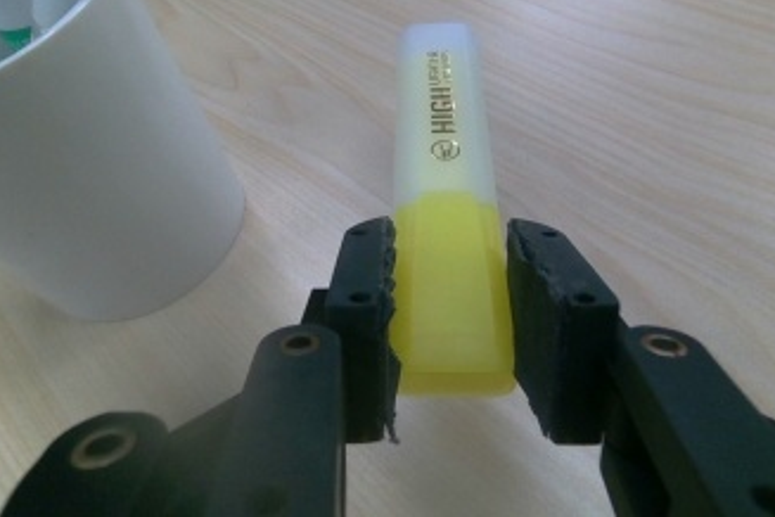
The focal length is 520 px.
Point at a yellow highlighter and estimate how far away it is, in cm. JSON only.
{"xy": [451, 330], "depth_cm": 9.1}
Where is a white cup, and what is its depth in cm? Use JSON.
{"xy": [67, 171], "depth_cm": 12.9}
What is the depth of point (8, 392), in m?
0.168
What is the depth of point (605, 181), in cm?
18.8
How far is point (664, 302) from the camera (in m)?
0.159
